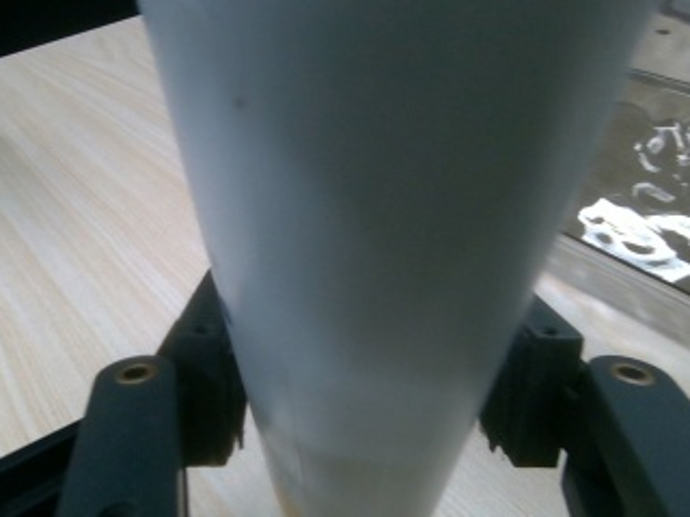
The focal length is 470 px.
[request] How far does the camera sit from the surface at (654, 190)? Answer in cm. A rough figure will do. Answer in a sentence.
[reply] The surface at (654, 190) appears at a camera distance of 18 cm.
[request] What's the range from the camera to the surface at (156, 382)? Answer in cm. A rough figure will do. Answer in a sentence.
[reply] In this image, the depth of the surface at (156, 382) is roughly 6 cm.
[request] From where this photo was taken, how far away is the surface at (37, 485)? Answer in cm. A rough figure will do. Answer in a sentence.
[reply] The distance between the lens and the surface at (37, 485) is 6 cm.
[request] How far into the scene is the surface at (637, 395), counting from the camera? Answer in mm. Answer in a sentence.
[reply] Measured from the camera, the surface at (637, 395) is 64 mm away.
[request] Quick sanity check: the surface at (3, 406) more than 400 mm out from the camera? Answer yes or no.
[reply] no
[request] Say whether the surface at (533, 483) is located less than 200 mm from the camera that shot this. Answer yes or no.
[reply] yes
